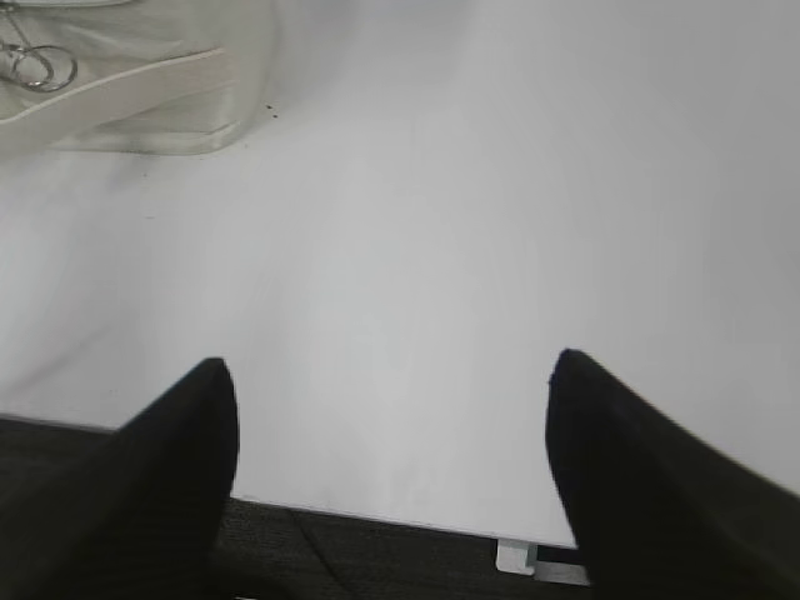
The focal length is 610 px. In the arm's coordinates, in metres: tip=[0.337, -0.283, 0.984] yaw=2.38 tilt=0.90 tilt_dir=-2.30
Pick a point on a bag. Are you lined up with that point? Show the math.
Bag: pixel (159, 75)
Going straight down, the gripper lands at: (404, 518)
Gap right in the picture ≈ -0.126 m
Gap up in the picture ≈ 0.213 m
Picture right, in the arm's axes = (cos(yaw), sin(yaw)) = (cos(2.38), sin(2.38)) = (-0.724, 0.690)
Picture up, in the arm's axes = (-sin(yaw), cos(yaw)) = (-0.690, -0.724)
Move = gap right * picture right + gap up * picture up = -0.126 * (-0.724, 0.690) + 0.213 * (-0.690, -0.724) = (-0.056, -0.241) m
New position = tip + move = (0.337, -0.283) + (-0.056, -0.241) = (0.281, -0.524) m
Distance to move = sqrt((-0.056)^2 + (-0.241)^2) = 0.247 m
Lined up (within 0.02 m)? 0.247 >= 0.02, so no
